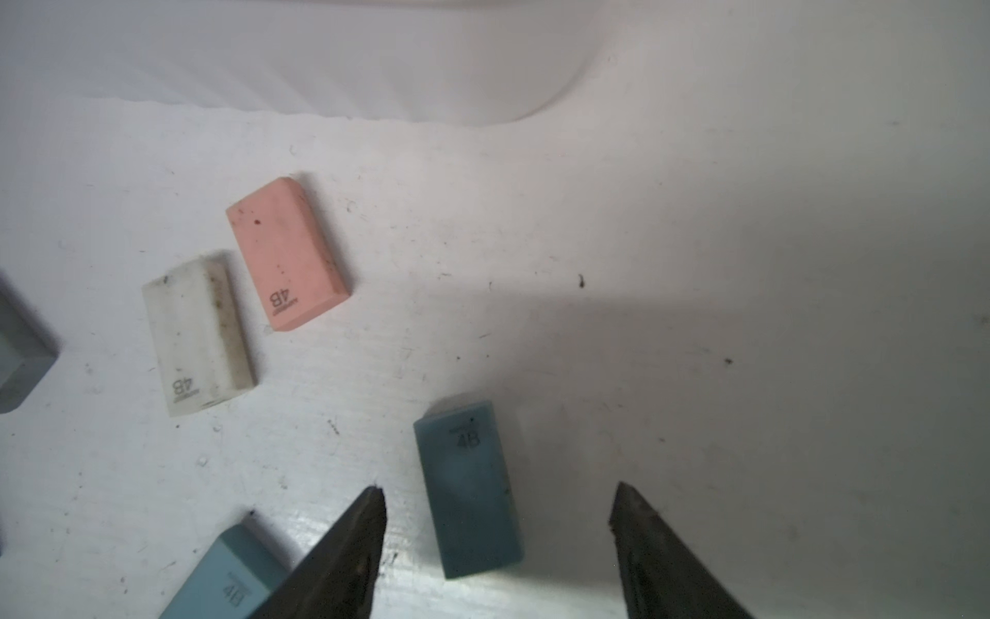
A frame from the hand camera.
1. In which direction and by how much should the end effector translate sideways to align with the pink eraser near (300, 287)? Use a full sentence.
To line the gripper up with the pink eraser near (300, 287), it needs to move 0.066 metres left.
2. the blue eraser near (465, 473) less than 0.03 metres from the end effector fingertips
yep
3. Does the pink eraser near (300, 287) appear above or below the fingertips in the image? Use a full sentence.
In the image, the pink eraser near (300, 287) is above the fingertips.
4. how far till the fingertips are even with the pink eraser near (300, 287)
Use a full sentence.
The along-axis distance from the fingertips to the pink eraser near (300, 287) works out to 0.042 metres.
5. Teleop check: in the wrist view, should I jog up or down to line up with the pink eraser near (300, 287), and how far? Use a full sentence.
In the wrist view, the vertical jog that puts the tool tip in line with the pink eraser near (300, 287) is 0.042 metres up.
